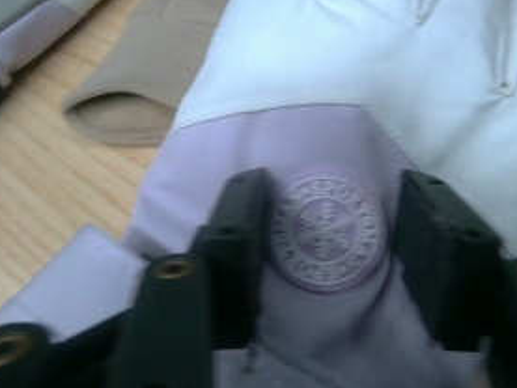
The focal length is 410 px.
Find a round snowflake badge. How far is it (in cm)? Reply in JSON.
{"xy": [327, 221], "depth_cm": 9.0}
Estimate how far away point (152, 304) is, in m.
0.06
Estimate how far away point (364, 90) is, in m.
0.10
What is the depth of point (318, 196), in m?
0.09
